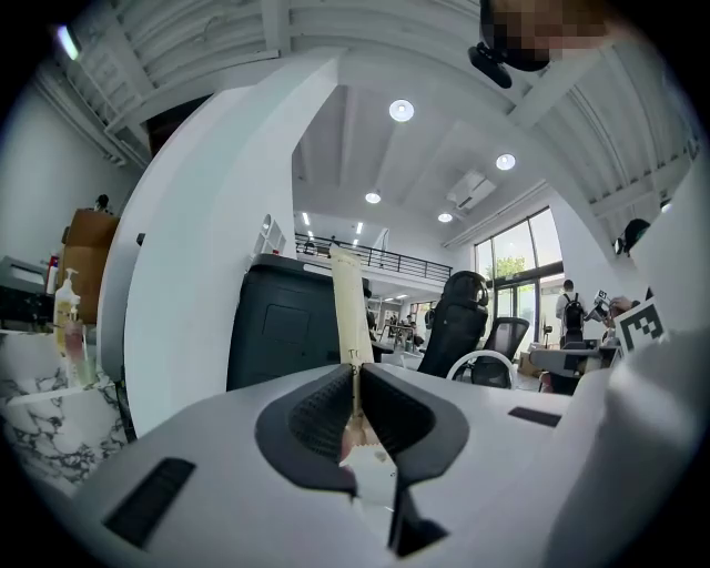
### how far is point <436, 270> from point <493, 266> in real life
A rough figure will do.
218 cm.

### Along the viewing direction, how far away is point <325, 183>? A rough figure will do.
561 cm.

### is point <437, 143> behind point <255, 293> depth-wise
Yes.

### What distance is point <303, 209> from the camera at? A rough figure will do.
559 cm.

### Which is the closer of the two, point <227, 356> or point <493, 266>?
Point <227, 356>.

